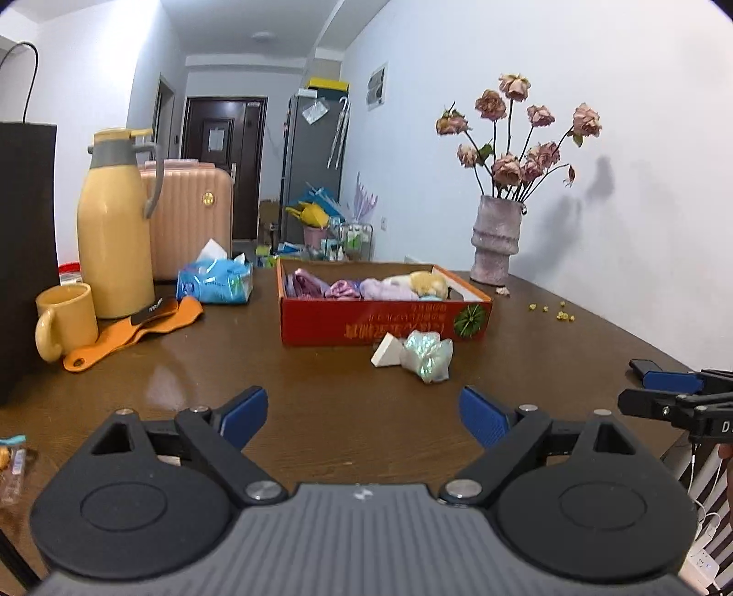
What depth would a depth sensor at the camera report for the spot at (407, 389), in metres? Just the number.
0.39
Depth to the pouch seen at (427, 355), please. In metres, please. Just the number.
0.40
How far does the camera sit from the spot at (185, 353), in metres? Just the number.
0.41
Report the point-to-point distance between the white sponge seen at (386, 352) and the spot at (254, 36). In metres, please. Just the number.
4.20
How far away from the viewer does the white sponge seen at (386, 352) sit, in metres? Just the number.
0.43
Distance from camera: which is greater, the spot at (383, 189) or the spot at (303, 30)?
spot at (303, 30)
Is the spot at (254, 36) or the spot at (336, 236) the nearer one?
spot at (336, 236)
